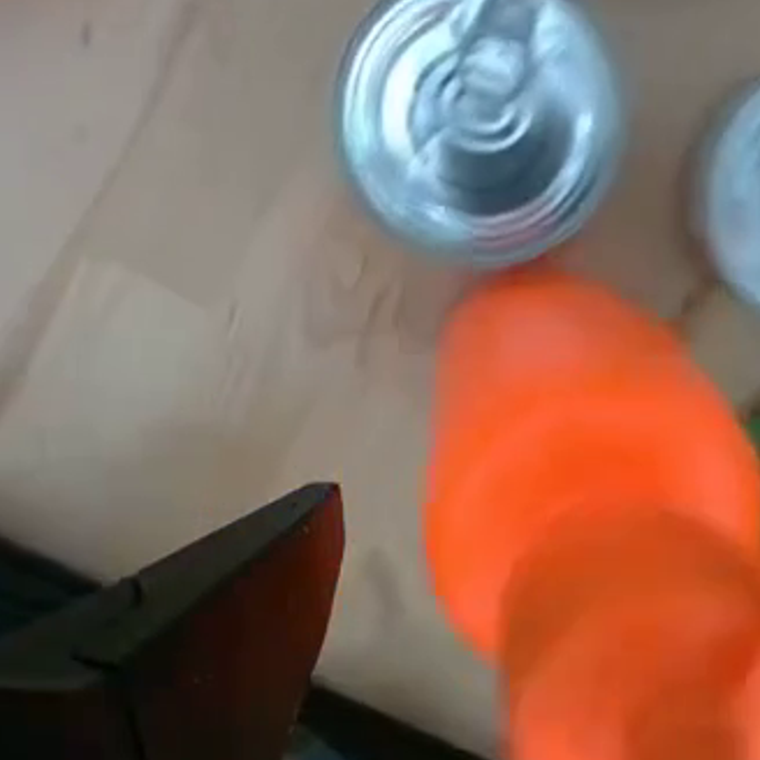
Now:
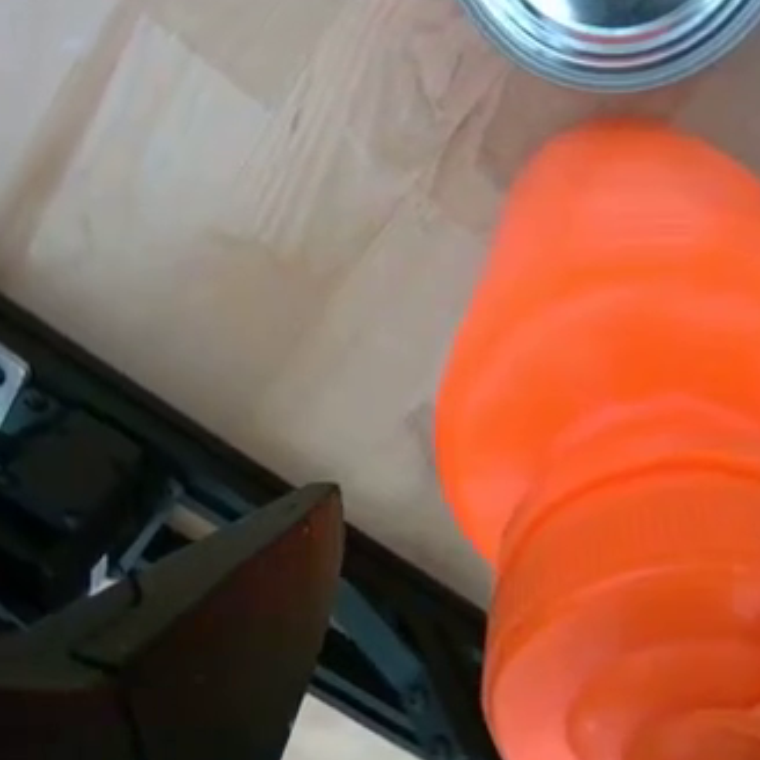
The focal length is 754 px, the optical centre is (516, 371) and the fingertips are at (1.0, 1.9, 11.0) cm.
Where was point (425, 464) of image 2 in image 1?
[385, 608]
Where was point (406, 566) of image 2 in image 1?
[375, 716]
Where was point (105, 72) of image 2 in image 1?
[54, 303]
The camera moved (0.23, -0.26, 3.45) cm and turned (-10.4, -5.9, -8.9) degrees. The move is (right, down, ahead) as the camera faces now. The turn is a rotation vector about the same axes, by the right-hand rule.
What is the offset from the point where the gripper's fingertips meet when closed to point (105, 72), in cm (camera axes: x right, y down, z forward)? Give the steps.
Same point in image 1: (54, 303)
Lens distortion: small
Corrected for the turn = (54, 303) rotated by (10.4, 5.9, 8.9) degrees = (164, 104)
Shift in x = 164 - 105 = 59 px
Pixels from centre = 164 - 516 = -352 px
Depth = (focal length * move right - pixels from centre * move ahead) / shift = (754 * 0.23 - (-352) * 3.45) / 59 = (173.42 - (-1214.4)) / 59 = 1387.82 / 59 = 23.5 cm
Right of the camera ~ -13.0 cm
Down from the camera ~ -9.4 cm
From the fingertips = (right, down, depth) - fingertips = (-13.0, -9.4, 23.5) - (1.0, 1.9, 11.0) = (-14.0, -11.3, 12.5) cm
Between the fingers? no
